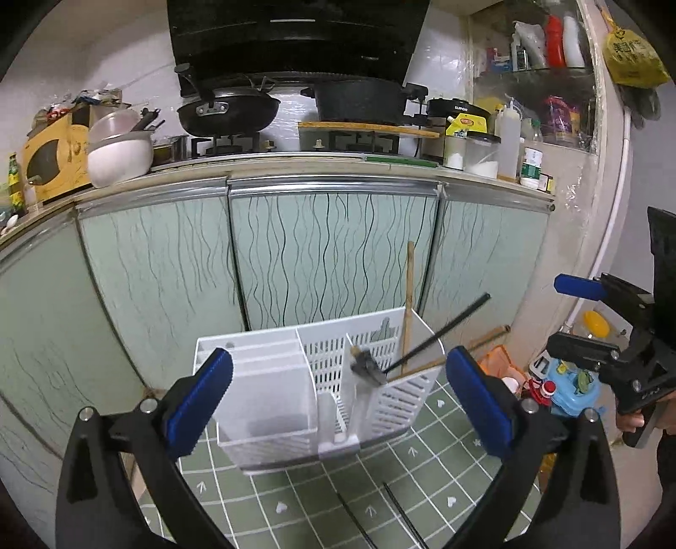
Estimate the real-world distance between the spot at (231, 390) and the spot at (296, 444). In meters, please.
About 0.099 meters.
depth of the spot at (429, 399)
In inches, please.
I'd say 15.1 inches.
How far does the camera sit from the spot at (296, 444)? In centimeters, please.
Somewhere near 23.5 centimeters.
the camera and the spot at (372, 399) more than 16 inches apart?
no
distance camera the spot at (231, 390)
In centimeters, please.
Maybe 19.9 centimeters.
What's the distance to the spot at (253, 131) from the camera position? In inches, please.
Approximately 26.0 inches.
